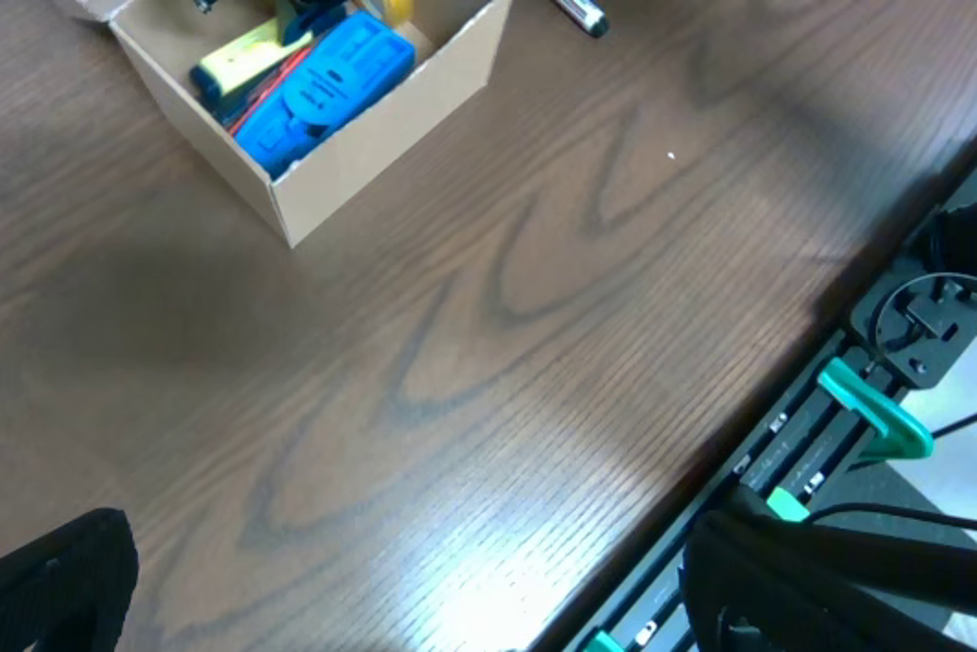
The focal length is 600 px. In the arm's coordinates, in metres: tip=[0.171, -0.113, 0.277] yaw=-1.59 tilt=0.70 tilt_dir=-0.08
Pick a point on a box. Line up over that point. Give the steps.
Box: pixel (168, 35)
Spot straight below the gripper: (376, 496)
Offset right in the picture ~ -0.135 m
Offset up in the picture ~ 0.274 m
Picture right, in the arm's axes = (cos(yaw), sin(yaw)) = (cos(-1.59), sin(-1.59)) = (-0.019, -1.000)
Picture up, in the arm's axes = (-sin(yaw), cos(yaw)) = (1.000, -0.019)
Move = offset right * picture right + offset up * picture up = -0.135 * (-0.019, -1.000) + 0.274 * (1.000, -0.019) = (0.277, 0.130) m
Goal = tip + move = (0.171, -0.113) + (0.277, 0.130) = (0.448, 0.017) m
Length of the move = sqrt(0.277**2 + 0.130**2) = 0.306 m
Already lined up (within 0.02 m)? 0.306 >= 0.02, so no
